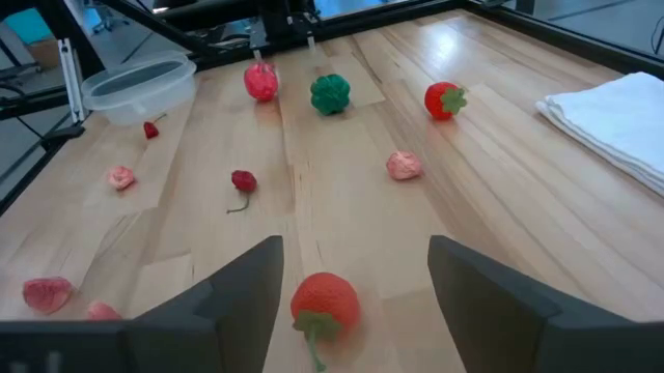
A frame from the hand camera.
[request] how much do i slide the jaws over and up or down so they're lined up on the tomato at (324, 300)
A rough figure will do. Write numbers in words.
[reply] Left: one centimetre and down: seven centimetres.
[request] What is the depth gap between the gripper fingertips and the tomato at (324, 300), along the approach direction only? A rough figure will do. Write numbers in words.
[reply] Six centimetres.
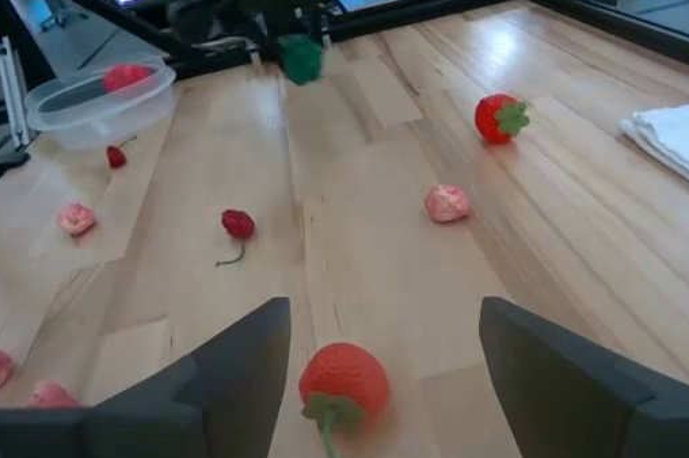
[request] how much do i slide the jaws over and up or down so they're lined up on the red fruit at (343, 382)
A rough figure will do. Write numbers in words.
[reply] Left: one centimetre and down: seven centimetres.
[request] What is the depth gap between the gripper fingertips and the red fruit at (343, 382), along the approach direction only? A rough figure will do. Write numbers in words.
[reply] Six centimetres.
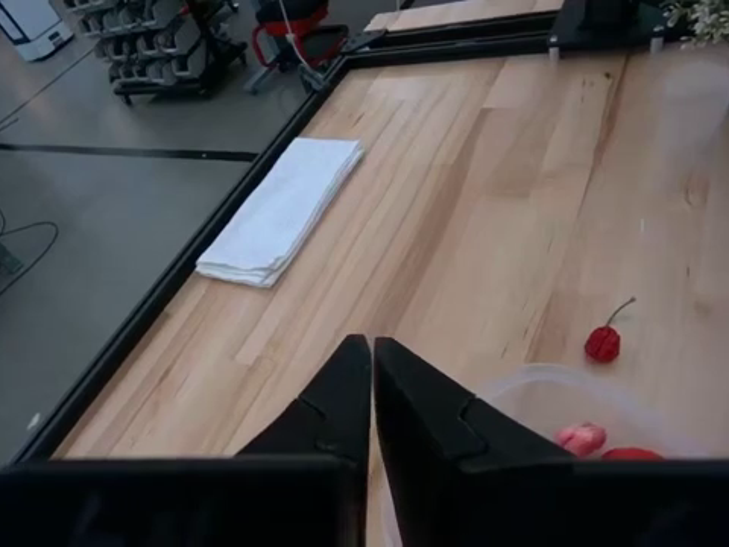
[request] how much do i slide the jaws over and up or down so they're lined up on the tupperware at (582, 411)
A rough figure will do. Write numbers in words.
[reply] Right: seventeen centimetres and down: fifteen centimetres.
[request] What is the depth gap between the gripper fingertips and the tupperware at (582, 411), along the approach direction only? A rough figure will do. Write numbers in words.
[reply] Nineteen centimetres.
